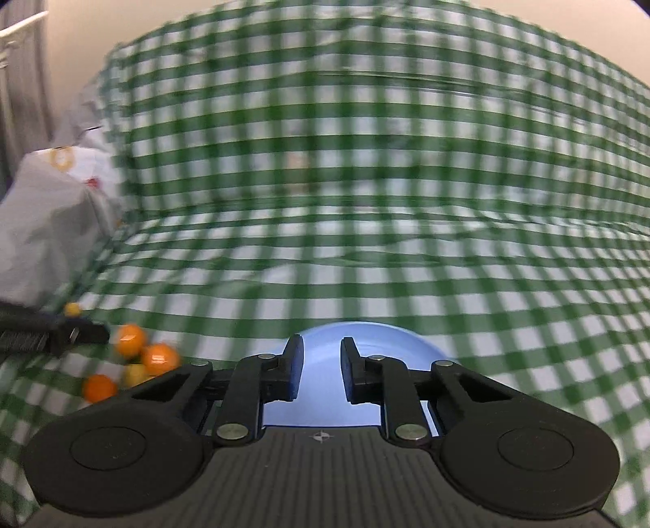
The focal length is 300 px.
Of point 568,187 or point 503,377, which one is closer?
point 503,377

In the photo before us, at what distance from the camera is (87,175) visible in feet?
1.418

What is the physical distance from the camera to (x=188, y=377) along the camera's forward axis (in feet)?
0.263

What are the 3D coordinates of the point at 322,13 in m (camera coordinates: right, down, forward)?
(0.000, -0.451, 0.387)

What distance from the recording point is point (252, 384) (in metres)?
0.078

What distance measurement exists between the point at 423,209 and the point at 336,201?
0.158 m

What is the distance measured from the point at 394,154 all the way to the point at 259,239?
0.904 feet

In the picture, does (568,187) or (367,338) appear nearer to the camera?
(367,338)

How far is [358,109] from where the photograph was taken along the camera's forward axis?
1.529 ft

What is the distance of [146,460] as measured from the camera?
42 mm

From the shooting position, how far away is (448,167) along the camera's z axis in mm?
500

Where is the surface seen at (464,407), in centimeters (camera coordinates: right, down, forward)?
(3.5, 3.3, 6.3)

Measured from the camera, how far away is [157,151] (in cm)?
48.8

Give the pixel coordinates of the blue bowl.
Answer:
(361, 343)

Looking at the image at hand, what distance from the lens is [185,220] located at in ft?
1.762

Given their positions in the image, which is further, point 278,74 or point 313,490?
point 278,74

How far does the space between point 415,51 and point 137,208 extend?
0.596 meters

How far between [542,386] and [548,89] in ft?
1.841
